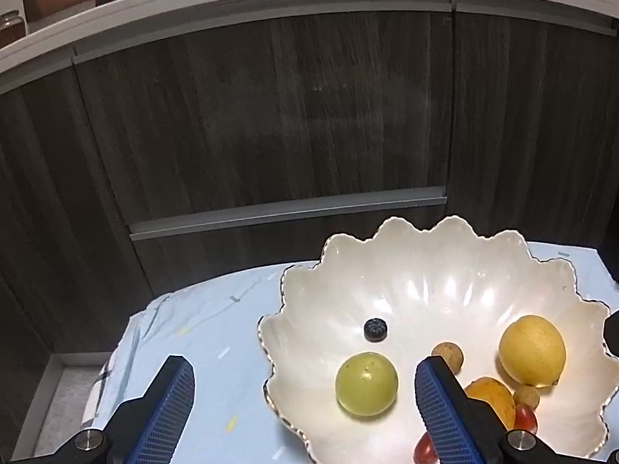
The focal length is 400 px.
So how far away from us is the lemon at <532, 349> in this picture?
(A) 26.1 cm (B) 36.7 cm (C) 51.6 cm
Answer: A
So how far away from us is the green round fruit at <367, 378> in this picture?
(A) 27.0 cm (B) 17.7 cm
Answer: A
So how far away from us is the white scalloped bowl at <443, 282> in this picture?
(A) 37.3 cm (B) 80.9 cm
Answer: A
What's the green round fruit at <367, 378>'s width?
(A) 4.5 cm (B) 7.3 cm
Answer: A
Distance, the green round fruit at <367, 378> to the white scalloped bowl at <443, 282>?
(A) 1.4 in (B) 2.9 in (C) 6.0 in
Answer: C
